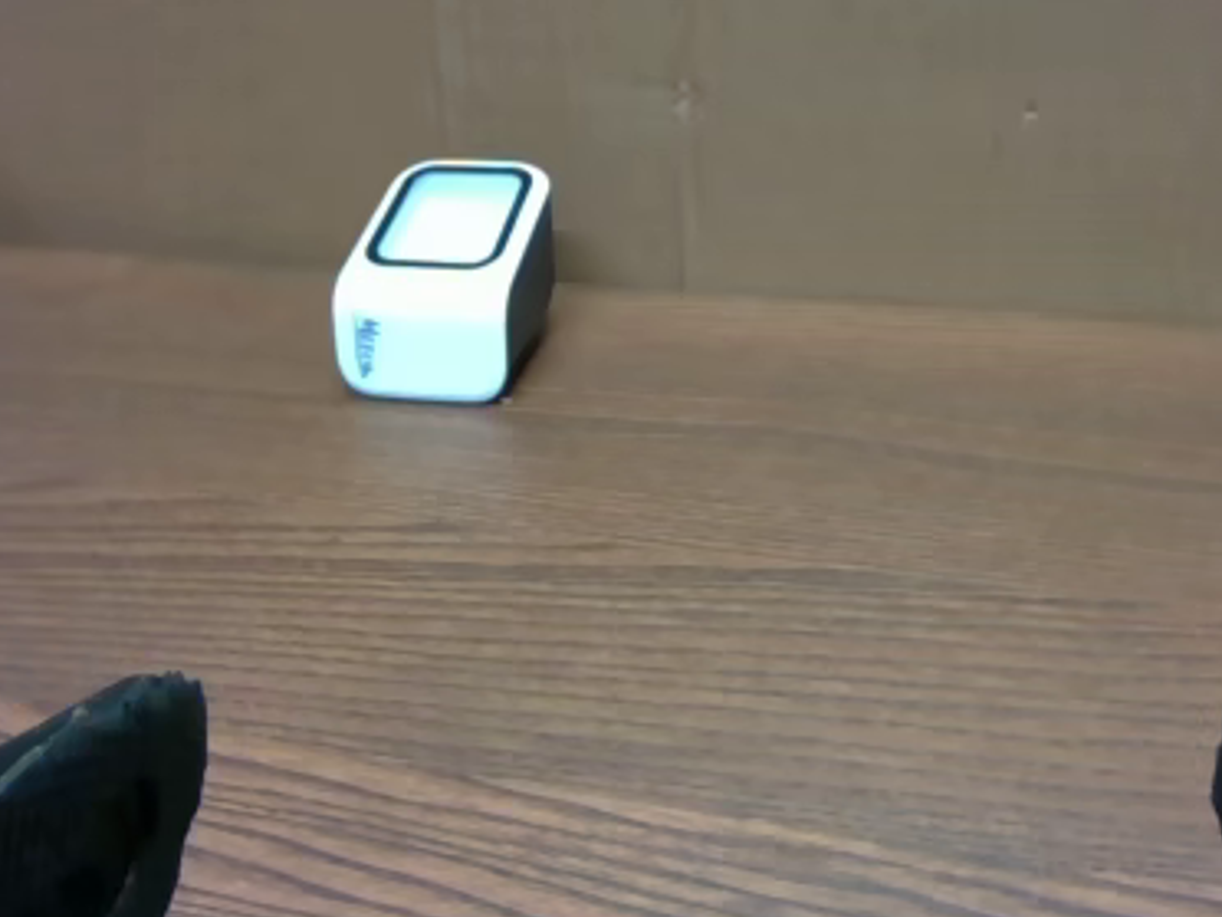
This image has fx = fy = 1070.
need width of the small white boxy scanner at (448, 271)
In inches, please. roughly 4.4 in
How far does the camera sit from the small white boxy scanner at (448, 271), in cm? Approximately 52.0 cm.
